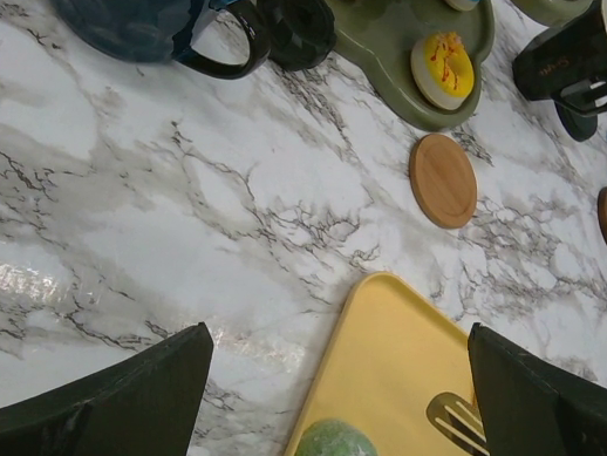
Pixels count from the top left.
As the camera sees it, are both 'the gripper isn't left of the yellow-iced toy doughnut' and 'the yellow-iced toy doughnut isn't right of the gripper' true? No.
With respect to the yellow-iced toy doughnut, does a leftward slide of the gripper in the camera image move it away from it or toward it? Away from it.
